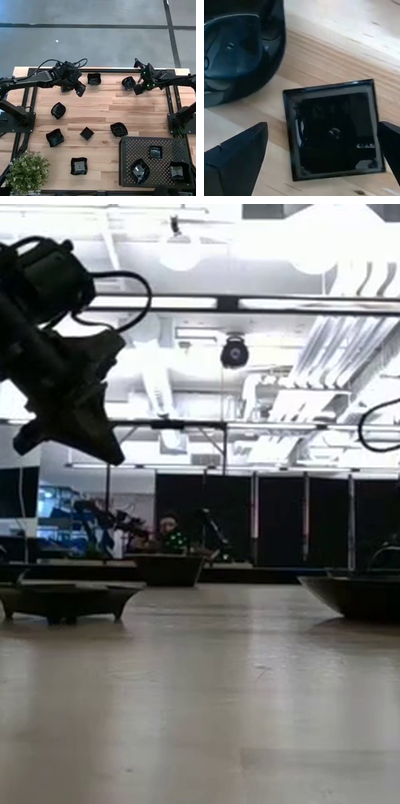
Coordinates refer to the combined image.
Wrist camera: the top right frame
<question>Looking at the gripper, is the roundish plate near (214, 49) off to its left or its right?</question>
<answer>left</answer>
